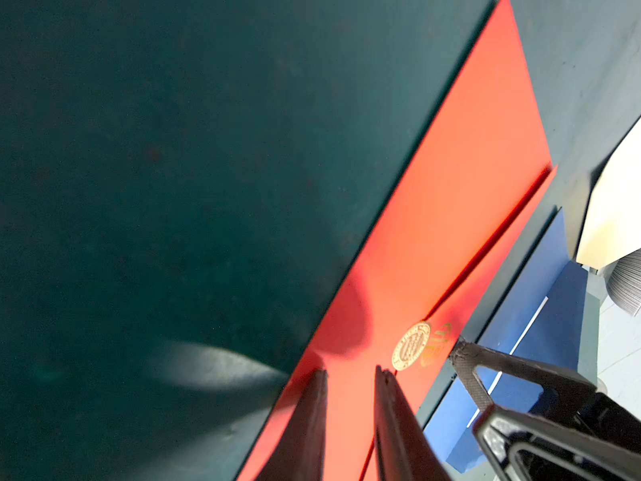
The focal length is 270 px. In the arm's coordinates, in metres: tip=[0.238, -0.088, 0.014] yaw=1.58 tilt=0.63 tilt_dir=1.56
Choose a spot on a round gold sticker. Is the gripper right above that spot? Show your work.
Round gold sticker: at (412, 344)
Spot straight below the gripper: (341, 367)
Error right in the image ≈ 0.041 m
Error up in the image ≈ -0.016 m (measured parallel to the ground, though from here the point appears above the landing spot)
Image right, in the arm's axes = (cos(yaw), sin(yaw)) = (cos(1.58), sin(1.58)) = (-0.009, 1.000)
Image up, in the arm's axes = (-sin(yaw), cos(yaw)) = (-1.000, -0.009)
Move = error right * image right + error up * image up = 0.041 * (-0.009, 1.000) + (-0.016) * (-1.000, -0.009) = (0.016, 0.041) m
Goal = tip + move = (0.238, -0.088) + (0.016, 0.041) = (0.254, -0.047) m
Length of the move = sqrt(0.016^2 + 0.041^2) = 0.044 m
Lined up (within 0.02 m)? 0.044 >= 0.02, so no
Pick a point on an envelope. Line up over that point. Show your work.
Envelope: at (478, 174)
Spot straight below the gripper: (341, 367)
Error right in the image ≈ 0.068 m
Error up in the image ≈ 0.058 m
Image right, in the arm's axes = (cos(yaw), sin(yaw)) = (cos(1.58), sin(1.58)) = (-0.009, 1.000)
Image up, in the arm's axes = (-sin(yaw), cos(yaw)) = (-1.000, -0.009)
Move = error right * image right + error up * image up = 0.068 * (-0.009, 1.000) + 0.058 * (-1.000, -0.009) = (-0.059, 0.067) m
Goal = tip + move = (0.238, -0.088) + (-0.059, 0.067) = (0.179, -0.021) m
Length of the move = sqrt((-0.059)^2 + 0.067^2) = 0.089 m
Lined up before the move (within 0.02 m)? 0.089 >= 0.02, so no
